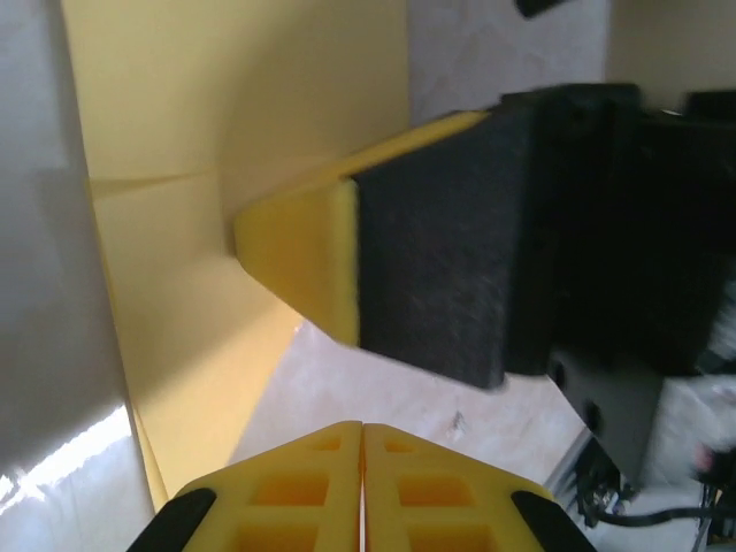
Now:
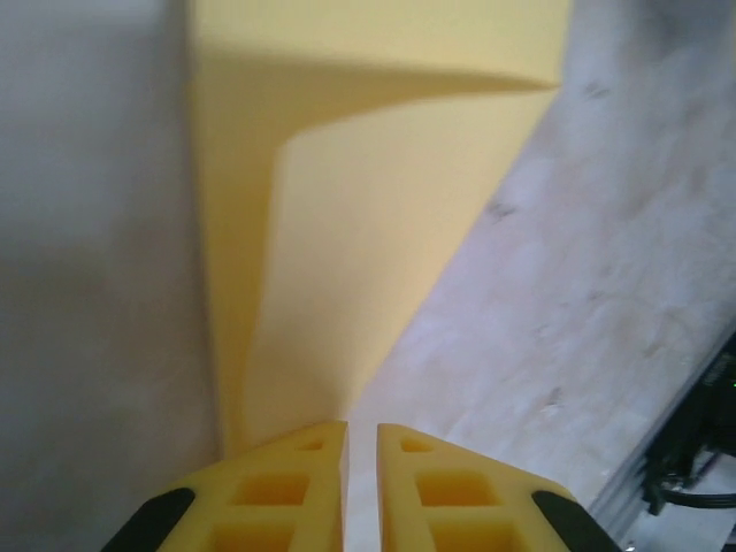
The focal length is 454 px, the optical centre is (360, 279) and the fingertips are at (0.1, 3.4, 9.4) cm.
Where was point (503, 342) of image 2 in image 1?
[388, 377]
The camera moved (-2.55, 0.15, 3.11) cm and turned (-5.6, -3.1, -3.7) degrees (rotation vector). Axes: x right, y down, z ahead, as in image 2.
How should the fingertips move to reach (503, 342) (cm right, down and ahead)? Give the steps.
Match in image 1: (388, 377)
Lens distortion: small
With the camera's turn undone = (388, 377) rotated by (5.6, 3.1, 3.7) degrees = (407, 334)
Shift in x = 407 - 503 = -96 px
Pixels from centre = 407 - 360 = 47 px
Depth = (focal length × move right - pixels from centre × move ahead) / shift = (454 × (-2.55) - 47 × 3.11) / (-96) = (-1157.7 - 146.17) / (-96) = -1303.87 / (-96) = 13.6 cm
Right of the camera = (x - centre x) × depth / focal length = (503 - 360) × 13.6 / 454 = 4.3 cm
Down from the camera = (y - centre y) × depth / focal length = (342 - 279) × 13.6 / 454 = 1.9 cm
Offset = (right, down, depth) - fingertips = (4.3, 1.9, 13.6) - (0.1, 3.4, 9.4) = (4.2, -1.5, 4.2) cm
Between the fingers? no
